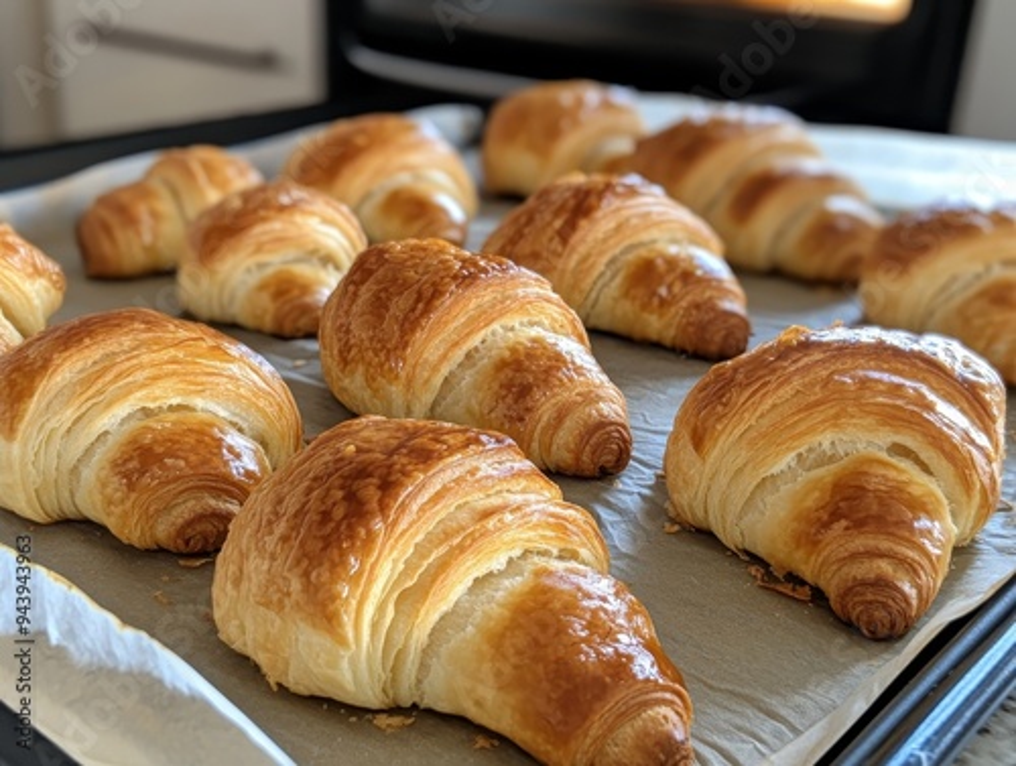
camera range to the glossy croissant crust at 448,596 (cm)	44.0
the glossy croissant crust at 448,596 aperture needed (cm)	6.6
